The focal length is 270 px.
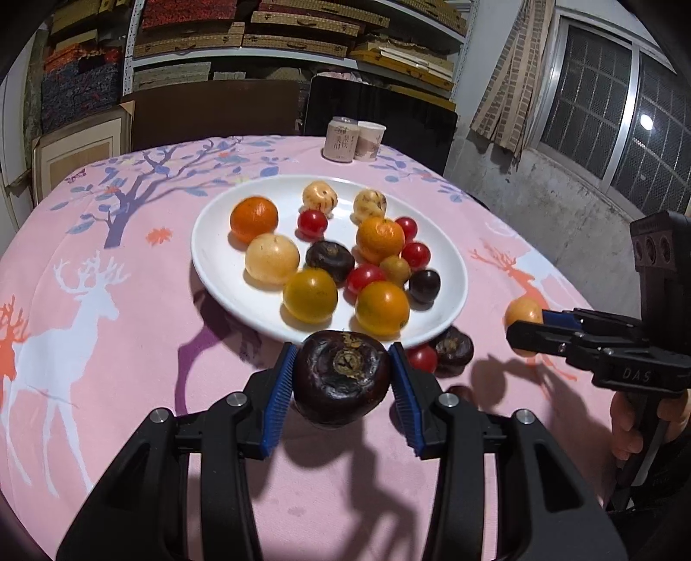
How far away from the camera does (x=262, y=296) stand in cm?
19.7

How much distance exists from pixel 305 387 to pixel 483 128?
1754 mm

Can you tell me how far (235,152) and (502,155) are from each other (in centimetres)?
154.3

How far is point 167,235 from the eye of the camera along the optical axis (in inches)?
9.24

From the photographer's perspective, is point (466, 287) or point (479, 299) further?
point (479, 299)

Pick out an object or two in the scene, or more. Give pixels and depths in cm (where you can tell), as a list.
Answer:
- white oval plate (215, 268)
- dark purple round fruit (340, 376): 10.2 cm

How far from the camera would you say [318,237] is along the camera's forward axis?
264mm

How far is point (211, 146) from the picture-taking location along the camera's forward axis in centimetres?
46.2

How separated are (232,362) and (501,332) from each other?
9.65 inches

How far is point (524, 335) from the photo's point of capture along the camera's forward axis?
136 mm

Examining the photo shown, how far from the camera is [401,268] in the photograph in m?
0.224

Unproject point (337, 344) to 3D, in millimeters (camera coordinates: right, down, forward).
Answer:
(-2, 26, 112)

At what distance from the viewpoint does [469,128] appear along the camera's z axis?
1.411 metres

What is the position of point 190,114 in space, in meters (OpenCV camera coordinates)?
(-0.707, -0.796, 0.900)

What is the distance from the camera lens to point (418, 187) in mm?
478

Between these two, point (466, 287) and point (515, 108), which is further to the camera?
point (515, 108)

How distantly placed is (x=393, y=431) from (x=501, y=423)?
0.096 meters

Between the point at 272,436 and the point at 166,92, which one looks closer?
the point at 272,436
